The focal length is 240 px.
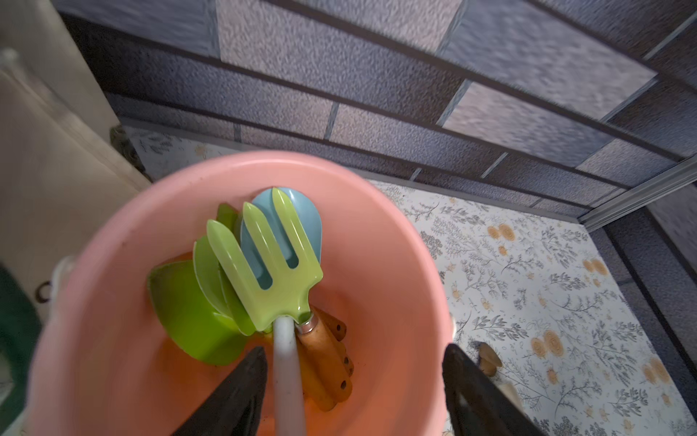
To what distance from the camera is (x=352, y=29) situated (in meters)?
0.31

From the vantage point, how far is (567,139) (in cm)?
47.2

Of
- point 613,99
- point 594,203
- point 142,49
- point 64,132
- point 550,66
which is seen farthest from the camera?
point 594,203

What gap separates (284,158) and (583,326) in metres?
0.61

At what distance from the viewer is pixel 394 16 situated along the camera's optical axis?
11.79 inches

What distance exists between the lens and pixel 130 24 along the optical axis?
0.28 metres

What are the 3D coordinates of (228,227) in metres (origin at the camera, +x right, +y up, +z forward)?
(-0.090, -0.008, 0.179)

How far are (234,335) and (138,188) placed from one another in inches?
5.47

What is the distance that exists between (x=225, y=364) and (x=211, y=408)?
13.4 centimetres

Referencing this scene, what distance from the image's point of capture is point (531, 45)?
1.110 ft

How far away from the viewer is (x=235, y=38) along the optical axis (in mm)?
303

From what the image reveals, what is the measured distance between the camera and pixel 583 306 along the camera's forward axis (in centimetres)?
49.0

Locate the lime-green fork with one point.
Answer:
(288, 289)

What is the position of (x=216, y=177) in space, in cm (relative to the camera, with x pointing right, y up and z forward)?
(-9.3, 2.5, 16.9)

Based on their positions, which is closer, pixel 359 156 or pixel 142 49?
pixel 142 49

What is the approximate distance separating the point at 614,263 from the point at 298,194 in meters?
0.85

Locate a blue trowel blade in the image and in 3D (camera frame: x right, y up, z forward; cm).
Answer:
[313, 219], at (-3.3, -0.2, 20.9)

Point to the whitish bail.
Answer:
(62, 276)

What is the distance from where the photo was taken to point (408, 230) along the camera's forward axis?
189 mm

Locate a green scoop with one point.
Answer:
(184, 313)

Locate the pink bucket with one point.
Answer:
(385, 272)

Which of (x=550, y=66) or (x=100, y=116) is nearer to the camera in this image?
(x=100, y=116)
